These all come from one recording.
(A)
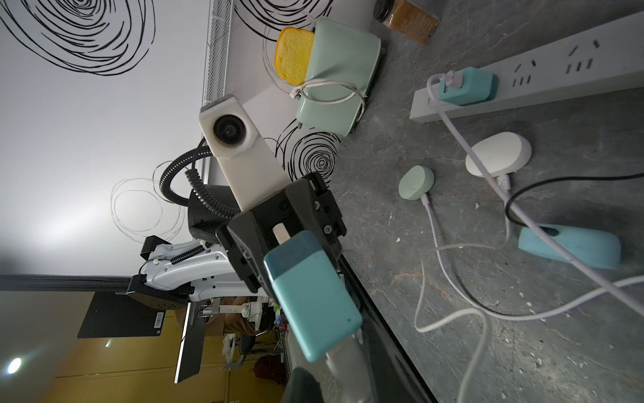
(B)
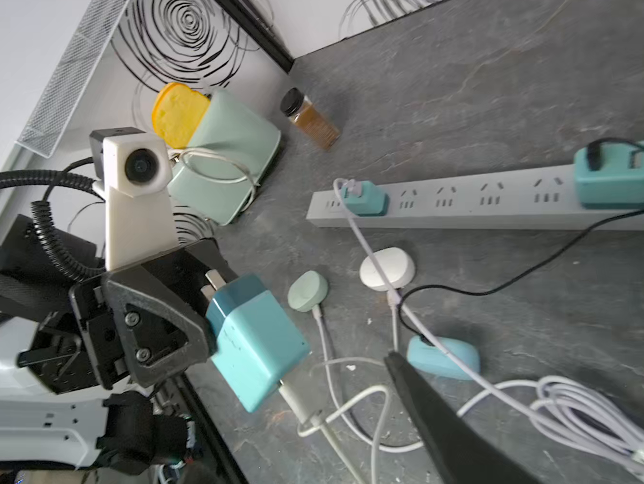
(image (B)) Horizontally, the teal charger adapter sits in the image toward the right.
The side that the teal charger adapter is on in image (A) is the right.
